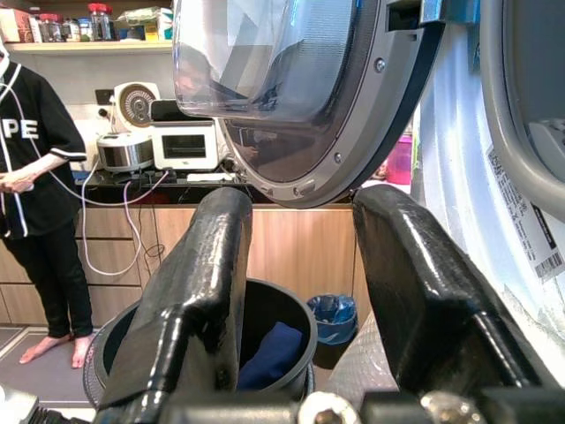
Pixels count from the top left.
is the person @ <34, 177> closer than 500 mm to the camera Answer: No.
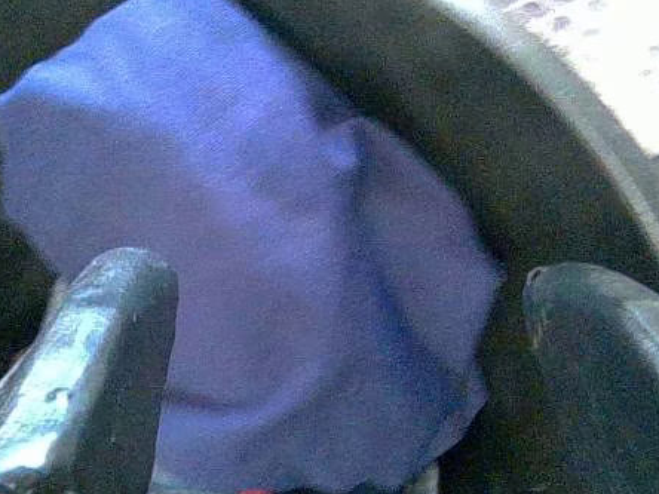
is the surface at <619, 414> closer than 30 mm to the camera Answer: No.
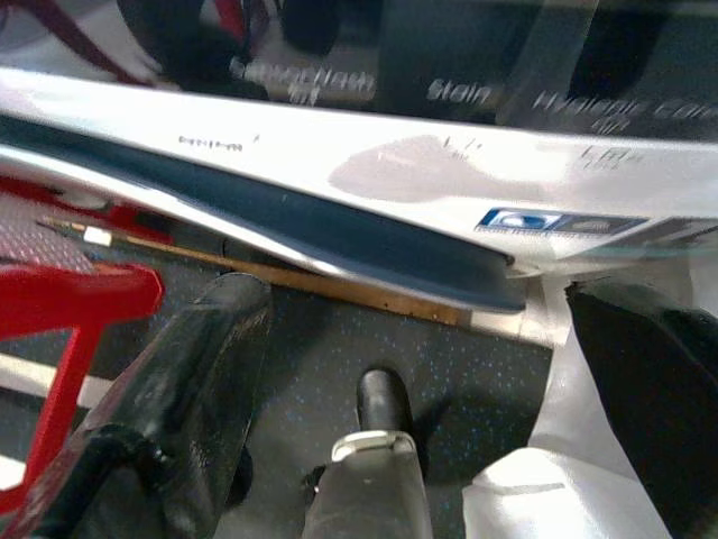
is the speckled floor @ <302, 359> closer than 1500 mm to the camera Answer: Yes.
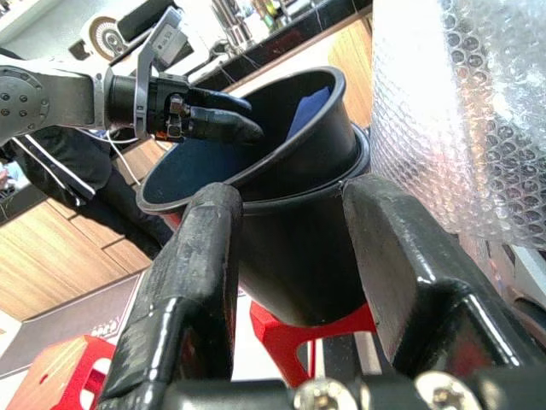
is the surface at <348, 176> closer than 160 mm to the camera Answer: No.
